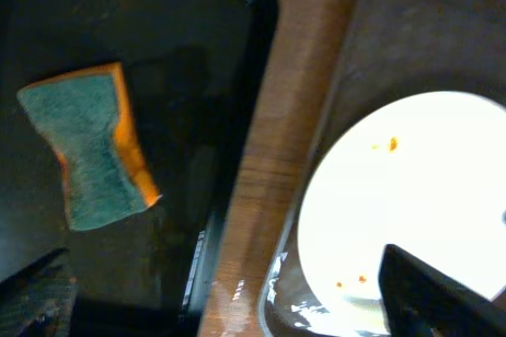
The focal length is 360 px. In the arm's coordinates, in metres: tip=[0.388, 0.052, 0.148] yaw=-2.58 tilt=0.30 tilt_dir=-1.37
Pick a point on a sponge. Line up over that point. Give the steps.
Sponge: at (76, 103)
Going straight down, the gripper lands at: (203, 149)
Gap right in the picture ~ -0.073 m
Gap up in the picture ~ 0.034 m
Picture right, in the arm's axes = (cos(yaw), sin(yaw)) = (cos(-2.58), sin(-2.58)) = (-0.846, -0.533)
Picture up, in the arm's axes = (-sin(yaw), cos(yaw)) = (0.533, -0.846)
Move = gap right * picture right + gap up * picture up = -0.073 * (-0.846, -0.533) + 0.034 * (0.533, -0.846) = (0.080, 0.010) m
Goal = tip + move = (0.388, 0.052) + (0.080, 0.010) = (0.468, 0.062) m
Length of the move = sqrt(0.080**2 + 0.010**2) = 0.081 m
Lined up before the move (within 0.02 m)? 0.081 >= 0.02, so no
